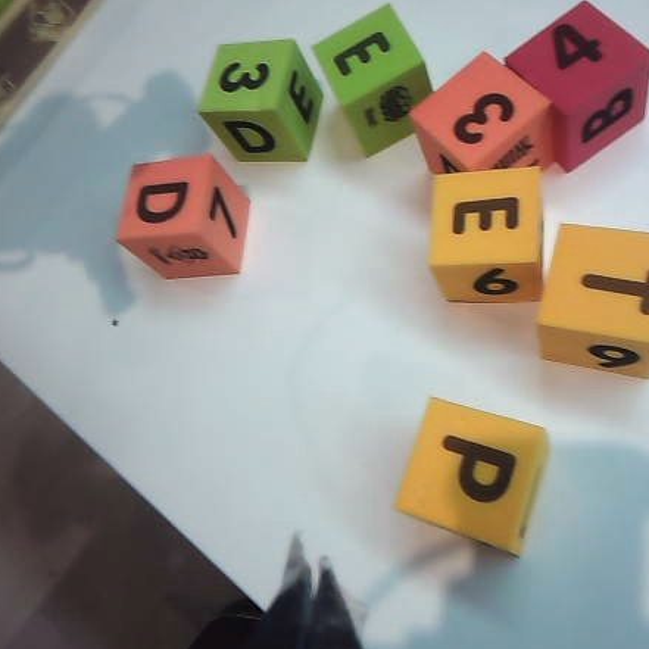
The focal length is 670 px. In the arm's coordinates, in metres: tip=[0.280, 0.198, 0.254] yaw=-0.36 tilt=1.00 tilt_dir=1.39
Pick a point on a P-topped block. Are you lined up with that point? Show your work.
P-topped block: pixel (476, 465)
Where the gripper would land if lowered vertically: (495, 617)
Error right in the picture ~ 0.002 m
Error up in the picture ~ 0.055 m
Picture right, in the arm's axes = (cos(yaw), sin(yaw)) = (cos(-0.36), sin(-0.36)) = (0.936, -0.352)
Picture up, in the arm's axes = (-sin(yaw), cos(yaw)) = (0.352, 0.936)
Move = error right * picture right + error up * picture up = 0.002 * (0.936, -0.352) + 0.055 * (0.352, 0.936) = (0.021, 0.051) m
New position = tip + move = (0.280, 0.198) + (0.021, 0.051) = (0.301, 0.249) m
Length of the move = sqrt(0.021**2 + 0.051**2) = 0.055 m
Lined up (within 0.02 m)? 0.055 >= 0.02, so no
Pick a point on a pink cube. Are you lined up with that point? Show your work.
Pink cube: pixel (583, 62)
Where the gripper would land if lowered vertically: (495, 617)
Error right in the picture ~ 0.064 m
Error up in the picture ~ 0.250 m
Picture right, in the arm's axes = (cos(yaw), sin(yaw)) = (cos(-0.36), sin(-0.36)) = (0.936, -0.352)
Picture up, in the arm's axes = (-sin(yaw), cos(yaw)) = (0.352, 0.936)
Move = error right * picture right + error up * picture up = 0.064 * (0.936, -0.352) + 0.250 * (0.352, 0.936) = (0.148, 0.211) m
New position = tip + move = (0.280, 0.198) + (0.148, 0.211) = (0.428, 0.409) m
Length of the move = sqrt(0.148**2 + 0.211**2) = 0.258 m
Lined up (within 0.02 m)? 0.258 >= 0.02, so no
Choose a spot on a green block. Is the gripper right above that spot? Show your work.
Green block: pixel (264, 94)
Where the gripper would land if lowered vertically: (495, 617)
Error right in the picture ~ -0.108 m
Error up in the picture ~ 0.269 m
Picture right, in the arm's axes = (cos(yaw), sin(yaw)) = (cos(-0.36), sin(-0.36)) = (0.936, -0.352)
Picture up, in the arm's axes = (-sin(yaw), cos(yaw)) = (0.352, 0.936)
Move = error right * picture right + error up * picture up = -0.108 * (0.936, -0.352) + 0.269 * (0.352, 0.936) = (-0.006, 0.290) m
New position = tip + move = (0.280, 0.198) + (-0.006, 0.290) = (0.274, 0.488) m
Length of the move = sqrt((-0.006)**2 + 0.290**2) = 0.290 m
Lined up (within 0.02 m)? 0.290 >= 0.02, so no
